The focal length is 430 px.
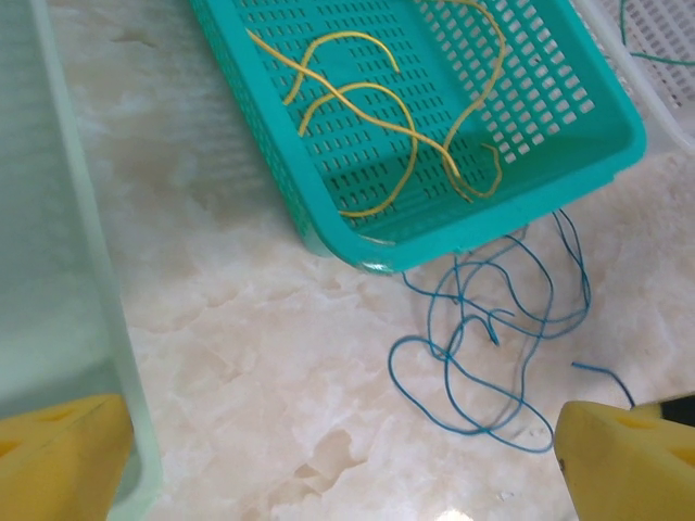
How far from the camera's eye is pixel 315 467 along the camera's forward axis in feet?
0.823

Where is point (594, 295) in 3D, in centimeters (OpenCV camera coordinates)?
(22.5, 2.8, 37.5)

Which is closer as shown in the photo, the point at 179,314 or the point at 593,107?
the point at 179,314

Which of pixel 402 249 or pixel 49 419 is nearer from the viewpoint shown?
pixel 49 419

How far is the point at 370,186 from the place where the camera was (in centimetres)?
32.1

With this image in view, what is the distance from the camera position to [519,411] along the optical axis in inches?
12.27

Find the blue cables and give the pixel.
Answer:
(489, 337)

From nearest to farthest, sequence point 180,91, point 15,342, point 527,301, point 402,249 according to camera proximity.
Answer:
point 402,249 → point 15,342 → point 180,91 → point 527,301

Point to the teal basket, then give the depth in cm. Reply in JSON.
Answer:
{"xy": [586, 152], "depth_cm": 30.6}

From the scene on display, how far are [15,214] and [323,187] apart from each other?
0.585ft

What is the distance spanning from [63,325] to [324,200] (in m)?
0.158

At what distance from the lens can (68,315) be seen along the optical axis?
0.228 meters

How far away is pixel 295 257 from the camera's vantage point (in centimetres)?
28.7

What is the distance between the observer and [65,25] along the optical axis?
10.99 inches

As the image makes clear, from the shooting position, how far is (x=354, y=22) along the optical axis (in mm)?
369

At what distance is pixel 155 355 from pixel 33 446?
0.592ft

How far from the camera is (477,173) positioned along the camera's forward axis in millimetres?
364

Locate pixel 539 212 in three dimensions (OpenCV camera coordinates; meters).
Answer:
(0.108, -0.028, 0.232)

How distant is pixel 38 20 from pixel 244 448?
234 mm
